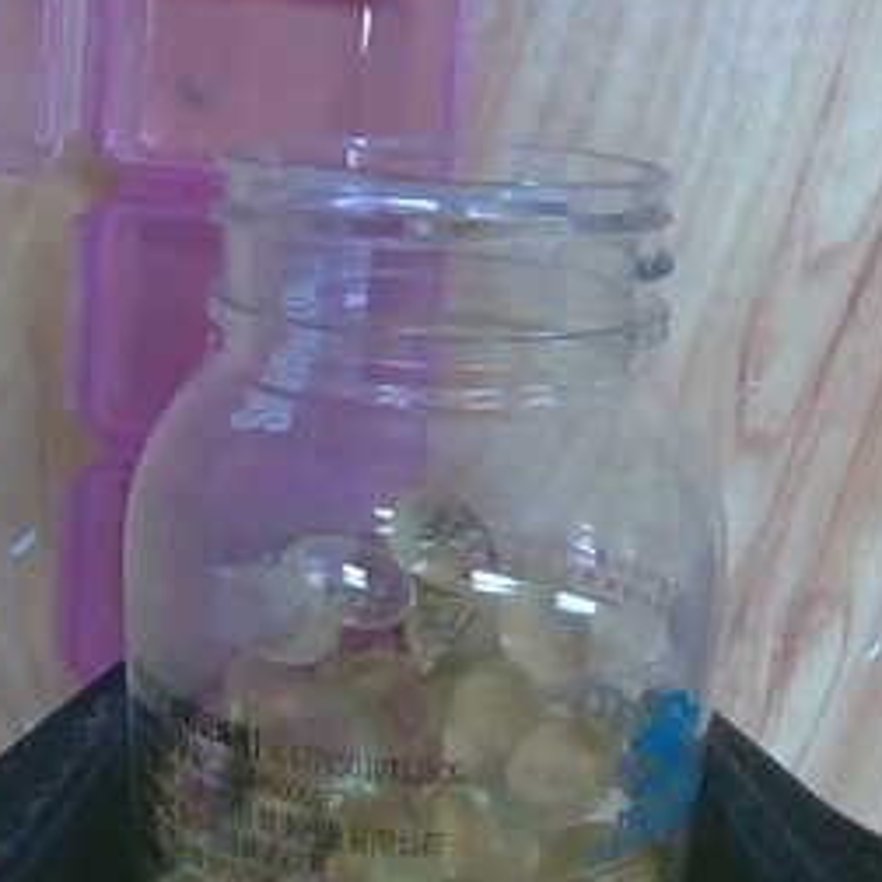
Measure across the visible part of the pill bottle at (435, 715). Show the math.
Physical size ≈ 4.7 cm
Endpoints: (134, 715), (705, 715)
Apparent size = 705 - 134 = 571 px
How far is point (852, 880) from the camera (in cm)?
9.1
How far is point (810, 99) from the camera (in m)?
0.17
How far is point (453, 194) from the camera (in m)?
0.10
